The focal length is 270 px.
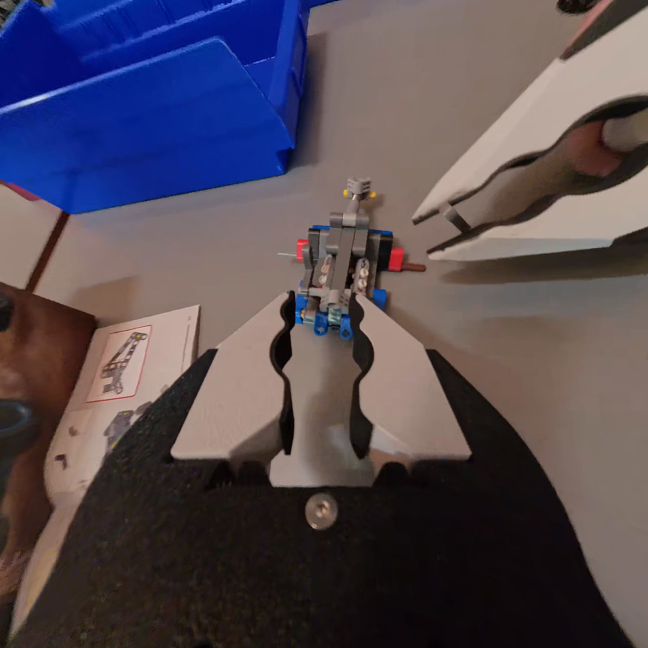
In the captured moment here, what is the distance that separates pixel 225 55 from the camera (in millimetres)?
159

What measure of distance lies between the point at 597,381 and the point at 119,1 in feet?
1.740

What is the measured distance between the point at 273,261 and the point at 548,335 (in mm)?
188

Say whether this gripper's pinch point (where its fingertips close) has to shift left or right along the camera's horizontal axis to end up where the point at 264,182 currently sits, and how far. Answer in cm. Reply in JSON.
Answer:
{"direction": "left", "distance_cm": 5.6}

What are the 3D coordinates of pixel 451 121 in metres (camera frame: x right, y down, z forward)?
(0.104, -0.165, 0.222)

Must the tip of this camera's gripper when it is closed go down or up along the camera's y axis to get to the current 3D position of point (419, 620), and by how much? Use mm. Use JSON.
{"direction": "down", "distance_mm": 56}

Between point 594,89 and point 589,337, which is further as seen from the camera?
point 589,337

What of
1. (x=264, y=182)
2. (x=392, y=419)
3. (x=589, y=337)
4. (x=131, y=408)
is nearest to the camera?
(x=392, y=419)

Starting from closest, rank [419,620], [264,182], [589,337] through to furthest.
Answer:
[419,620] < [589,337] < [264,182]

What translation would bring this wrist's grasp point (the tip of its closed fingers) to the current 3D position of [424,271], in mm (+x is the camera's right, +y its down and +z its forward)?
(68, -21, 31)

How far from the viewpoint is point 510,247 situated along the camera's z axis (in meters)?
0.113

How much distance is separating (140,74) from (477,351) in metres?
0.267

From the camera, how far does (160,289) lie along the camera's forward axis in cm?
24.0

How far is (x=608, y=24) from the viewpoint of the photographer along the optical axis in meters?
0.085

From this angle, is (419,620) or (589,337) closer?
(419,620)

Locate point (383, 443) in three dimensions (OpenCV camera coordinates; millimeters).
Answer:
(15, 30, 68)

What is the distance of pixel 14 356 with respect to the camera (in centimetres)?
18.2

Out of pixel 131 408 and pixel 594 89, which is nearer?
pixel 594 89

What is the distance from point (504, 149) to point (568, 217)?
0.115 ft

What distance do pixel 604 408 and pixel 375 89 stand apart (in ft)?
1.005

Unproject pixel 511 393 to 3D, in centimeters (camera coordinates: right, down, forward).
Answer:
(10.2, 3.8, 14.8)

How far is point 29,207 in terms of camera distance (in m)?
0.344

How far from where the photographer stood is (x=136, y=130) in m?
0.208

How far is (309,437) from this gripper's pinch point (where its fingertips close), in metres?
0.085

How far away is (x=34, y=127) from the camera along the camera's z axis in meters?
0.206

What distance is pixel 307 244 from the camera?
0.585 ft

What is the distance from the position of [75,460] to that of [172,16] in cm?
43.8
